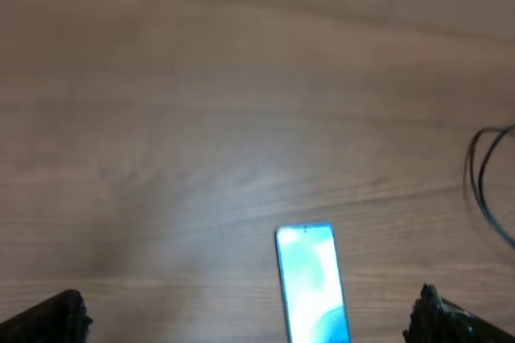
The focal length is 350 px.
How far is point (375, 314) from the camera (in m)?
0.438
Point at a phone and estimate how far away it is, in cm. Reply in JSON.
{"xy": [318, 330], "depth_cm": 40.9}
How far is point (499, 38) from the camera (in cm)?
59.1
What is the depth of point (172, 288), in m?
0.390
